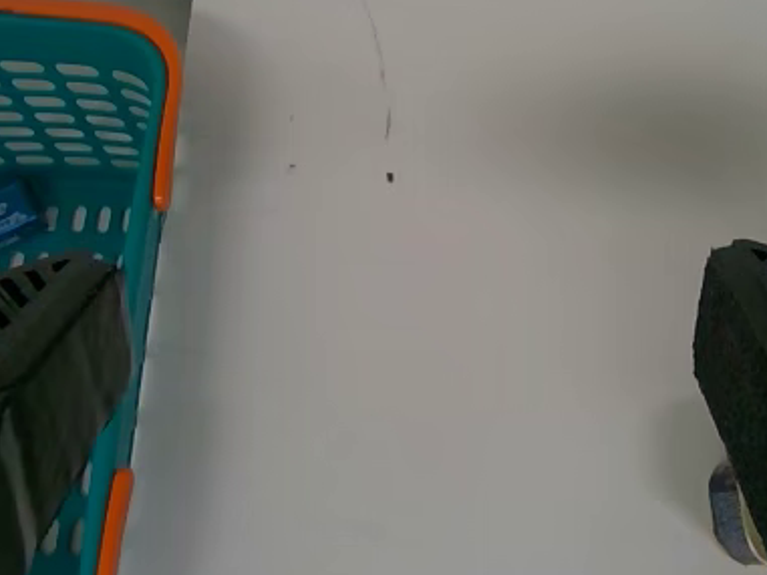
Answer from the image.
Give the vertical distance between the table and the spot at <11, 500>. 33.7cm.
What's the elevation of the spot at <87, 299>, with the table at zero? 32.7cm.
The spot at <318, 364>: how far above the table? 0.0cm.
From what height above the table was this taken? 43.1cm.
